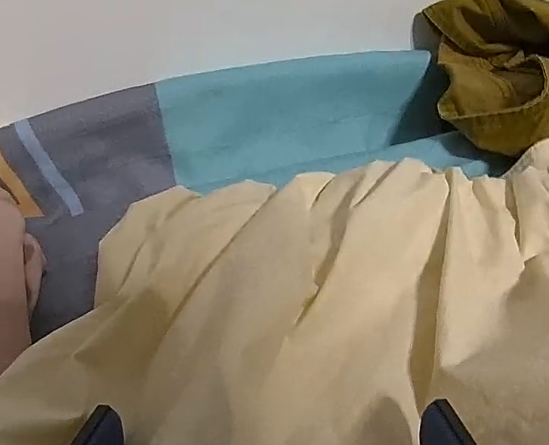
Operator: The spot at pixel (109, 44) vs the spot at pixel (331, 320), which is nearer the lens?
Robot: The spot at pixel (331, 320).
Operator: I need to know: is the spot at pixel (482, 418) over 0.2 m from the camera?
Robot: No.
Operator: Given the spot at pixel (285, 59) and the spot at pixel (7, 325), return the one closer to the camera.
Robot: The spot at pixel (7, 325).
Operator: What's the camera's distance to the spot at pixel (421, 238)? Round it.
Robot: 0.15 m.
